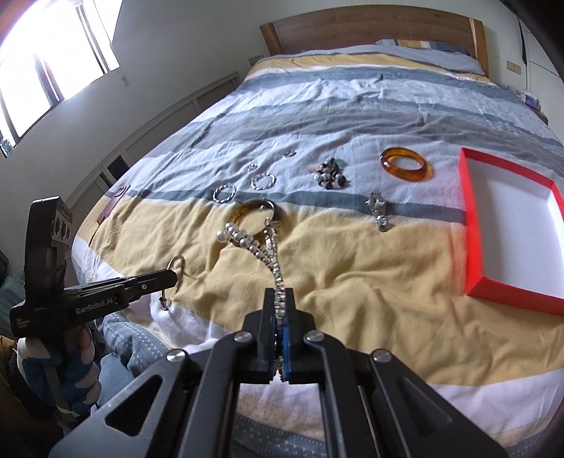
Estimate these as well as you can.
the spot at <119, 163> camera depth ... 107 cm
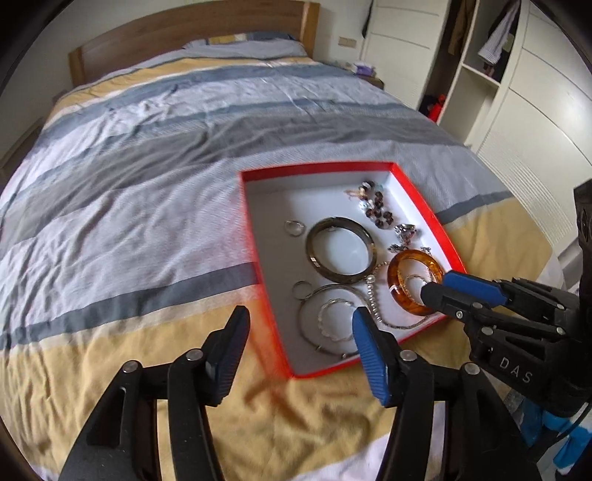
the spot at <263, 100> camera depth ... 48 cm
